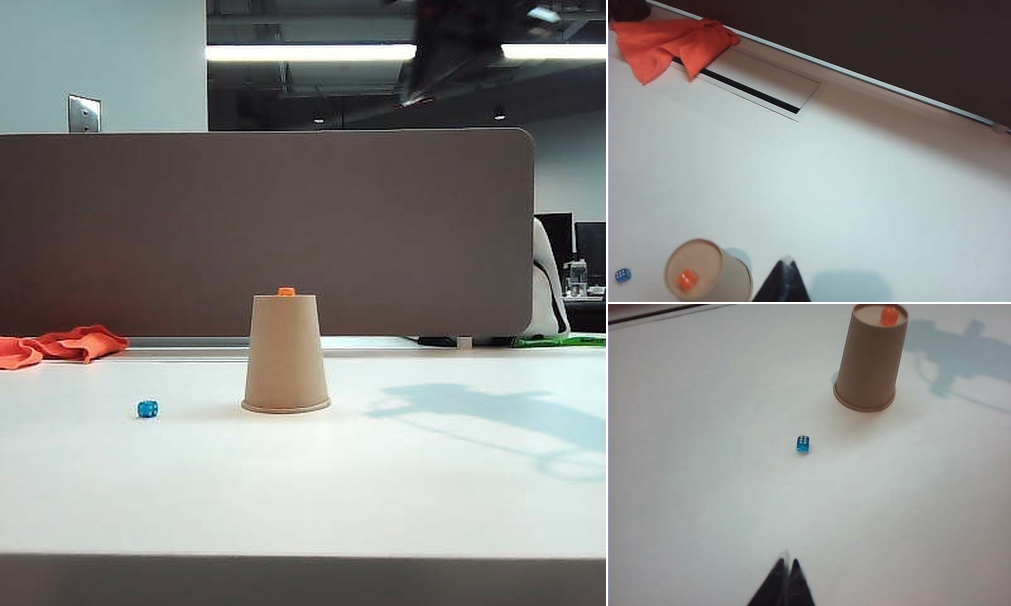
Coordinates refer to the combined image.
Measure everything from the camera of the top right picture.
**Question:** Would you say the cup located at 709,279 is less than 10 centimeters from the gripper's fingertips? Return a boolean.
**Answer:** false

